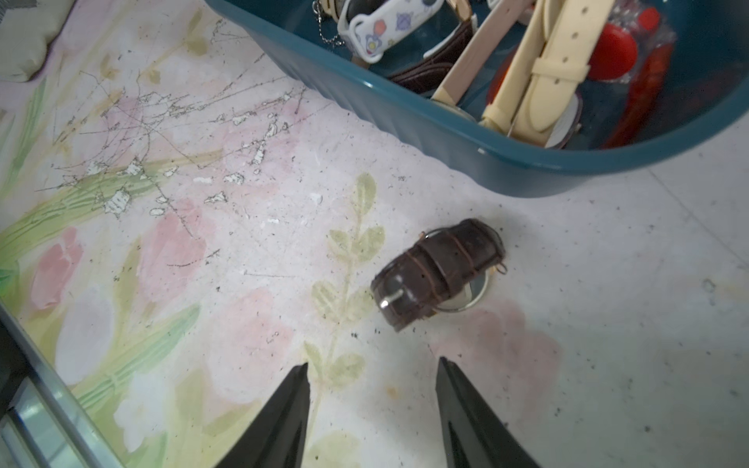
(1) The brown leather watch at (438, 275) right of the gripper? Answer yes or no.
Solution: Yes.
